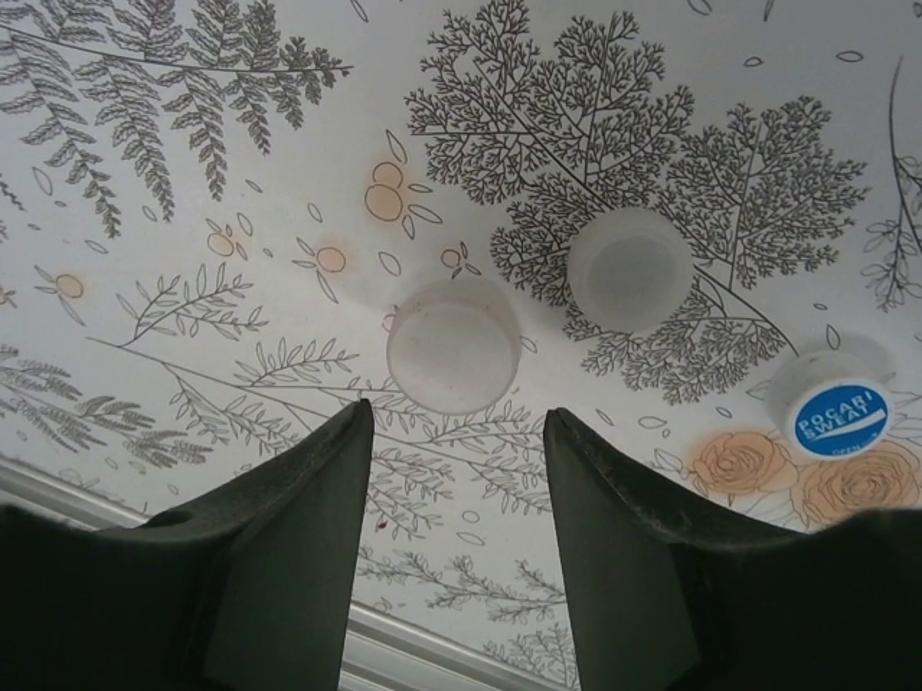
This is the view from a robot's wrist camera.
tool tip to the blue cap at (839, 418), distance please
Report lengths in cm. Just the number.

10.9

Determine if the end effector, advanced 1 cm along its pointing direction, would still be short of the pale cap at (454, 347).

yes

